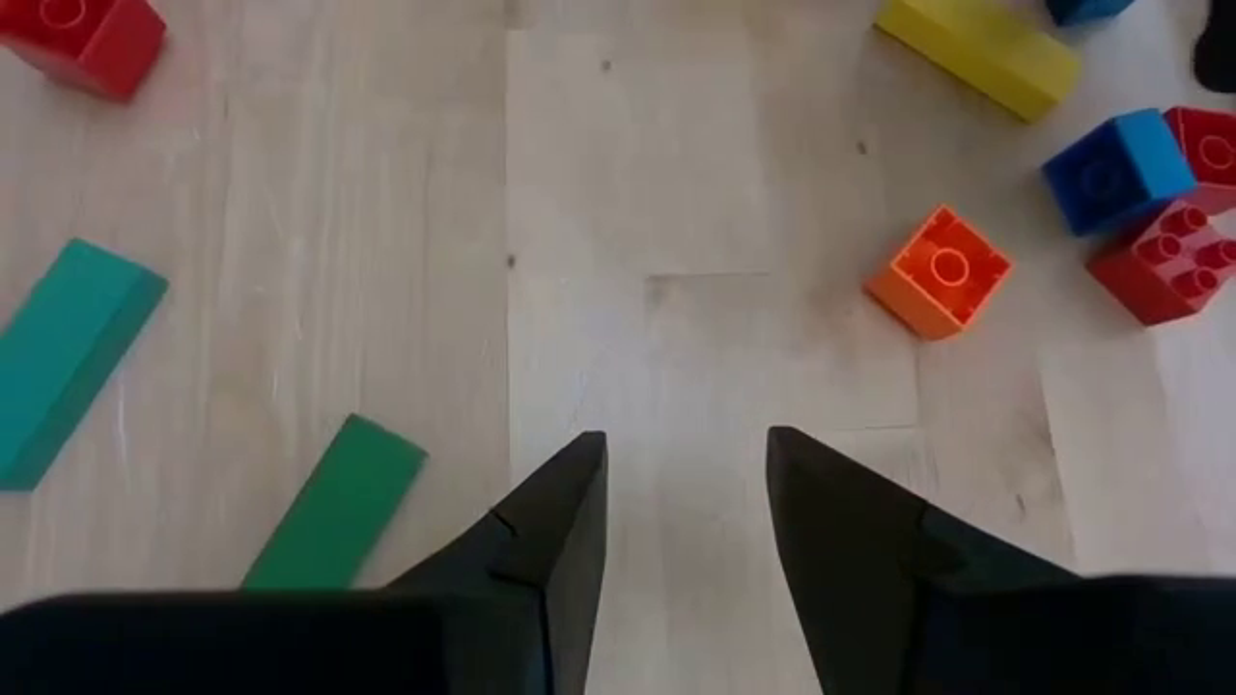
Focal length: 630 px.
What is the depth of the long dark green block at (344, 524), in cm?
18.0
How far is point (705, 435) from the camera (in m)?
0.208
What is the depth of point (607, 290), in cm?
21.5
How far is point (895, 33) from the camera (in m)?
0.249
